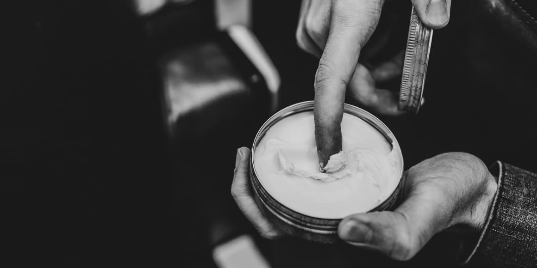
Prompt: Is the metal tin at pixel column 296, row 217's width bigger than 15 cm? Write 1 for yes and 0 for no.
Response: 0

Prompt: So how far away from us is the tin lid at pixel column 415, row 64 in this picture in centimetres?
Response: 41.3 cm.

